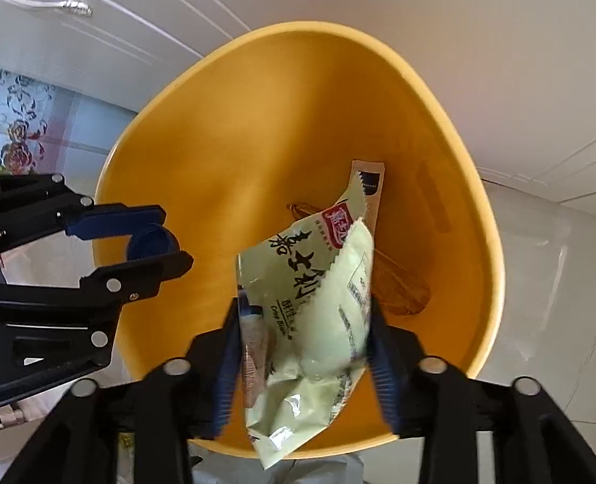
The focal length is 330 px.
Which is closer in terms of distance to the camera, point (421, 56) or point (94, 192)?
point (421, 56)

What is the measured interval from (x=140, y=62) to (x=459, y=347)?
384 mm

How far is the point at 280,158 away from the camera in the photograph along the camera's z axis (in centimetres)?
29.8

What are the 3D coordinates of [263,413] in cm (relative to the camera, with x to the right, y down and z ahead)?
(-1.2, 5.9, 10.0)

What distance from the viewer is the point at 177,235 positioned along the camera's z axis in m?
0.248

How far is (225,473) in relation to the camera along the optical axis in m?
0.474

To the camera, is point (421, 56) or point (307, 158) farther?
point (307, 158)

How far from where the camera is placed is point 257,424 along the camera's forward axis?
100 mm

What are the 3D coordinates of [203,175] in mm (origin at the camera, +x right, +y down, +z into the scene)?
(-76, -53, 251)

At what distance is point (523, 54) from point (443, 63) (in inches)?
2.22

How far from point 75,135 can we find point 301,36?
2.291ft

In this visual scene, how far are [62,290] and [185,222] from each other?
0.501 feet

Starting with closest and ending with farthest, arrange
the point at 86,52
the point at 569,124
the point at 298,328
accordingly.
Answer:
the point at 298,328 → the point at 569,124 → the point at 86,52

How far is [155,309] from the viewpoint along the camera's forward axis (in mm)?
211

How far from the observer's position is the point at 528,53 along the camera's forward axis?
0.115 m

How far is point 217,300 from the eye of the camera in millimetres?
271

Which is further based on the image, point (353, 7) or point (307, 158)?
point (307, 158)

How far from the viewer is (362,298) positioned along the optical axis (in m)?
0.097

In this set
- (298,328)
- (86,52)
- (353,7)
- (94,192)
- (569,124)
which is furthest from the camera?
(94,192)

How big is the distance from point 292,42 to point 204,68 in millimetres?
51

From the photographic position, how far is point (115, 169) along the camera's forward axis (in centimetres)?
18.3

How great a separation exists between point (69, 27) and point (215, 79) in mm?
192

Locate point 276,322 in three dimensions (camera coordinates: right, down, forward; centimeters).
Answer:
(-0.7, 2.7, 10.8)
